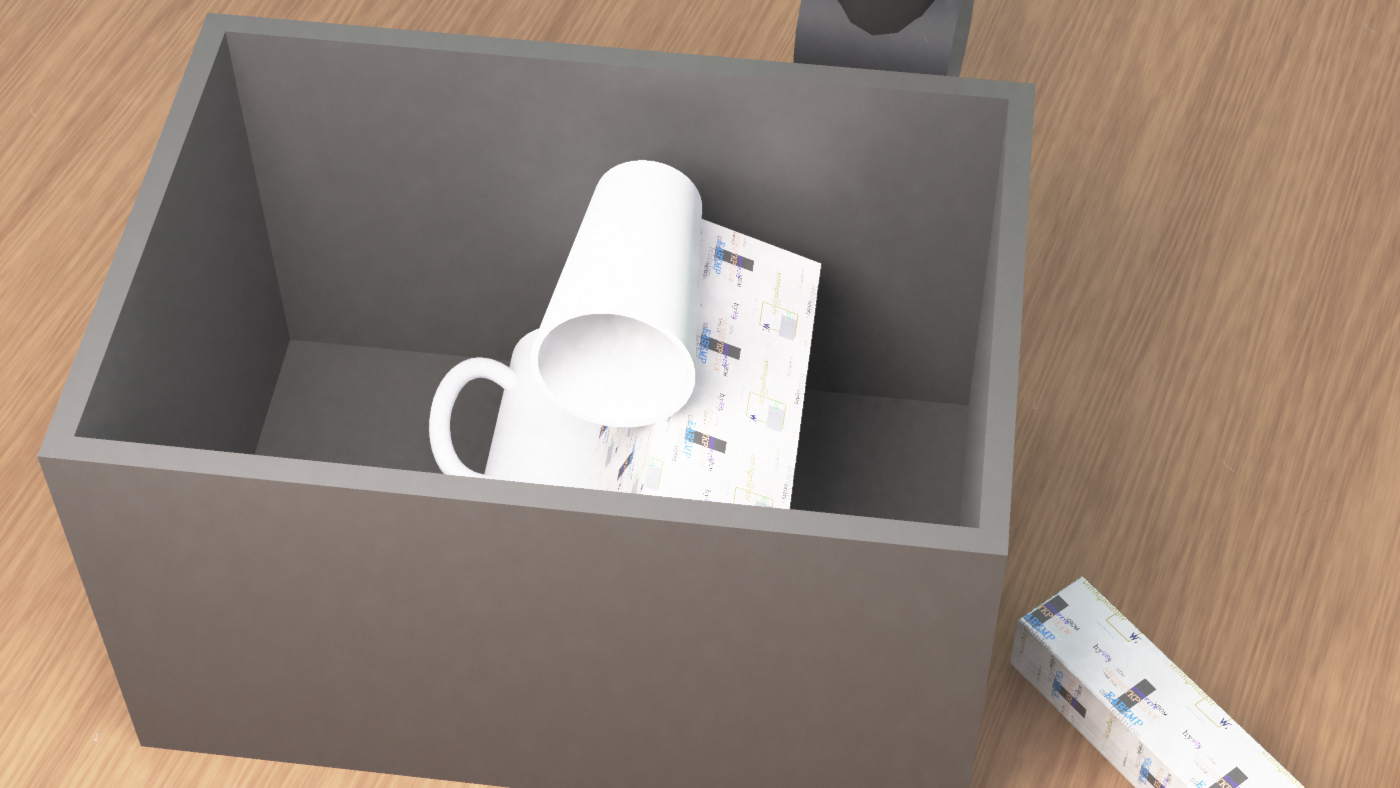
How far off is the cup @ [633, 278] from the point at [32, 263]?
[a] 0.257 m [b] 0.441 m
[b] 0.441 m
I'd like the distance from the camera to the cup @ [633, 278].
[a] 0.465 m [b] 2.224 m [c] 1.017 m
[c] 1.017 m
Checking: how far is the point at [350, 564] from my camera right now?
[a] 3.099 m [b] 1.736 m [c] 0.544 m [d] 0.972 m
[d] 0.972 m
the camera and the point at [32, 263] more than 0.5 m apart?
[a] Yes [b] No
[a] Yes
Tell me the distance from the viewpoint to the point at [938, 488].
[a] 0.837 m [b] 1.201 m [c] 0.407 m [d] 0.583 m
[b] 1.201 m
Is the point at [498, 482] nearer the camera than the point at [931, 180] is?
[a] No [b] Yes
[b] Yes
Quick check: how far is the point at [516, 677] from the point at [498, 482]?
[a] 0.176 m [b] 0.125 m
[b] 0.125 m
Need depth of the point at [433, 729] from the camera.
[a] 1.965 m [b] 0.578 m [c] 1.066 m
[c] 1.066 m
